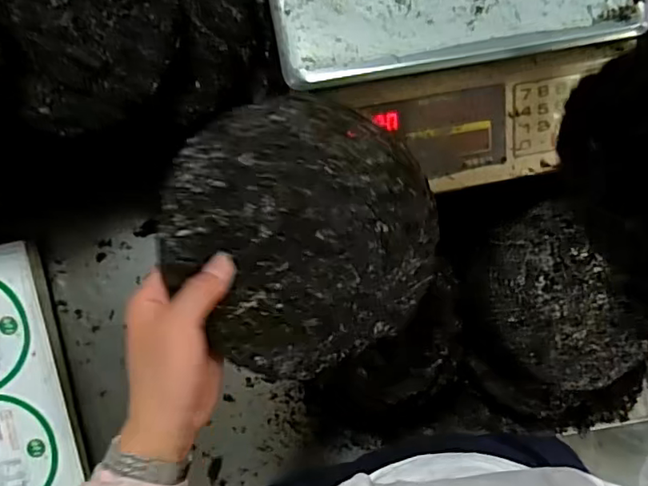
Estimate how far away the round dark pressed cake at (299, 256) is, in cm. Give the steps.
Opposite edges: (297, 95), (297, 381)
Actual size ≈ 21.2 cm
Size in pixels = 381 − 95 = 286 px
Focal length ≈ 560 px
Distance from the camera = focal length × actual size ÷ size in pixels = 560 × 21.2 ÷ 286 = 41.5 cm
